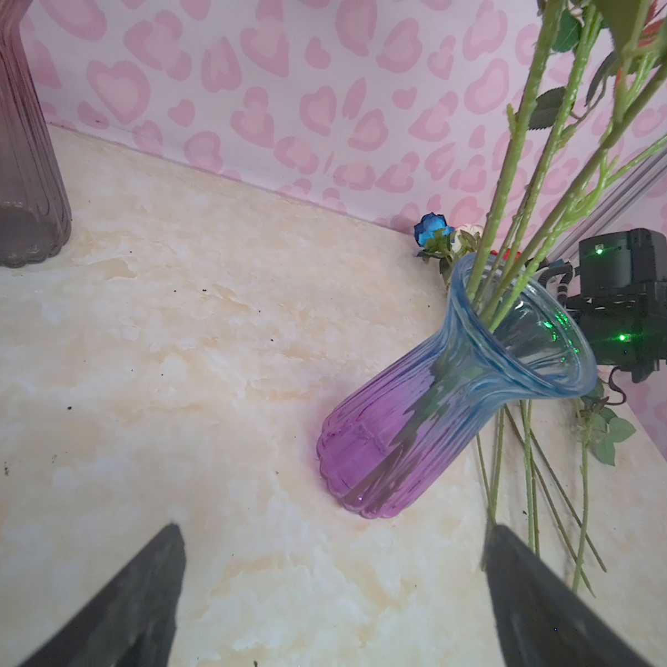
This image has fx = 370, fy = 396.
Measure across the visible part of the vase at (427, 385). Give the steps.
Real size ~ 22.7 cm
Opposite edges: (317, 456), (558, 303)
Apparent size = sqrt((558 - 317)**2 + (456 - 303)**2) = 285 px
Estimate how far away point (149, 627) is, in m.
0.079
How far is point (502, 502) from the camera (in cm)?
42.2
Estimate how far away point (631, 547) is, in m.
0.465
